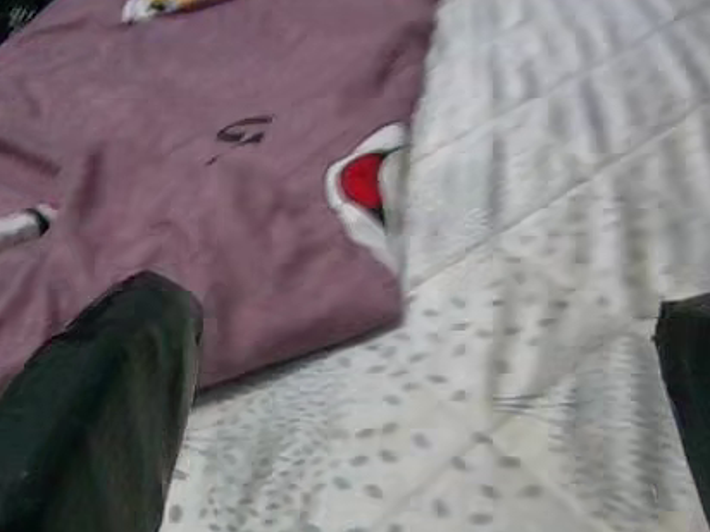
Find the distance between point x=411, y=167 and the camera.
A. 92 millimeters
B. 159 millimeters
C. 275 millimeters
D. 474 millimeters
D
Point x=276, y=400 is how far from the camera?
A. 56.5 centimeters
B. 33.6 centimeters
B
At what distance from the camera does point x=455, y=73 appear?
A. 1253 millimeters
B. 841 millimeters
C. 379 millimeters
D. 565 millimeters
D
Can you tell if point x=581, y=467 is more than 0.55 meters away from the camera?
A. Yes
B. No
B
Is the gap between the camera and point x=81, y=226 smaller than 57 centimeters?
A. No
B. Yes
B
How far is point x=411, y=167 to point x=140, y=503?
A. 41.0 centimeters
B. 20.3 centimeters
A
